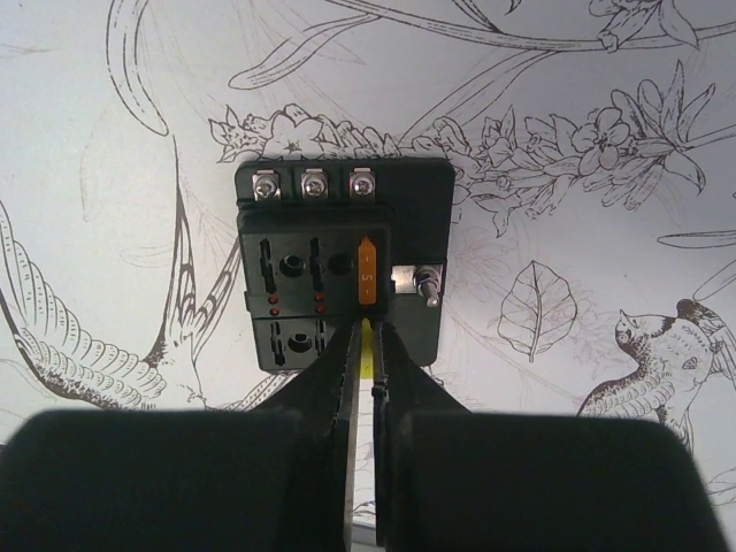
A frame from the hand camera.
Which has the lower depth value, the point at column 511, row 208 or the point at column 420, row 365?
The point at column 511, row 208
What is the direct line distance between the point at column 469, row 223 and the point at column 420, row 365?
6.2 cm
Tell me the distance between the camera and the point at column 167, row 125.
13.7 cm
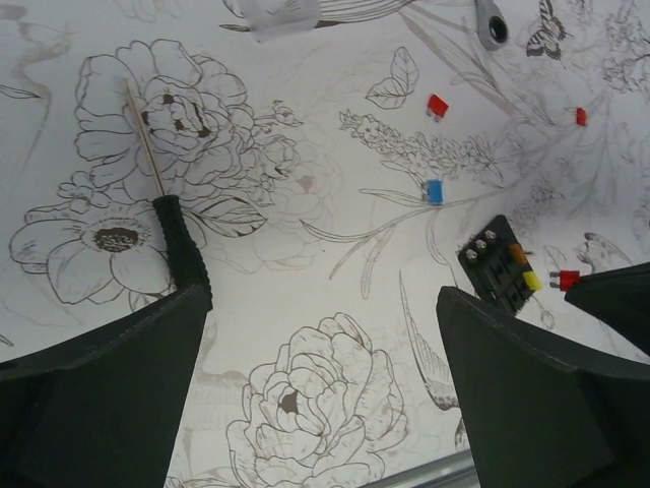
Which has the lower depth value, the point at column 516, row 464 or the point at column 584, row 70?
The point at column 516, row 464
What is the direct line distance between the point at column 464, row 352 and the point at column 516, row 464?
3.6 cm
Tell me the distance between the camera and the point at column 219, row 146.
26.2 cm
